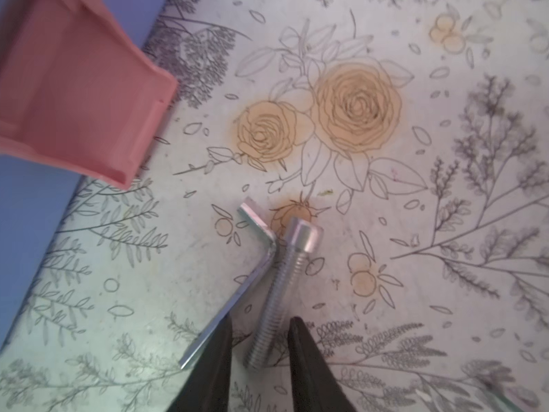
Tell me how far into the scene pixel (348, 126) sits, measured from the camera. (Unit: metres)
The camera sees pixel (348, 126) at a depth of 0.104 m.

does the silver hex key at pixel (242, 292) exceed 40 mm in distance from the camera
yes

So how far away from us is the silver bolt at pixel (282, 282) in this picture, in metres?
The camera sees the silver bolt at pixel (282, 282) at a depth of 0.099 m.

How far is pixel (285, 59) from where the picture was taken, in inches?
Measured from the camera, pixel (285, 59) is 4.1 in away.

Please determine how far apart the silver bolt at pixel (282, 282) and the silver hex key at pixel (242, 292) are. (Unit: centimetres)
In the real scene, the silver bolt at pixel (282, 282) and the silver hex key at pixel (242, 292) are separated by 1.8 cm, point to point.

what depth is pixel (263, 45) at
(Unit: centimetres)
The distance from the camera to pixel (263, 45) is 10.4 cm.

